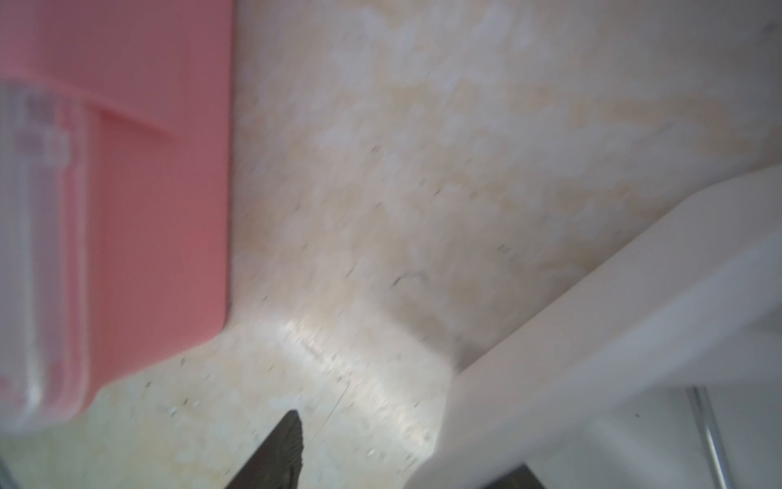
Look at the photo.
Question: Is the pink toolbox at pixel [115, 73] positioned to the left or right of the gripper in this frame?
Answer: left

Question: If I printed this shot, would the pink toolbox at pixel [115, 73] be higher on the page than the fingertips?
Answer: yes

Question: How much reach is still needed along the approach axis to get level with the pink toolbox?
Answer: 2.0 in

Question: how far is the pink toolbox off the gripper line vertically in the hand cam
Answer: 3.8 in up

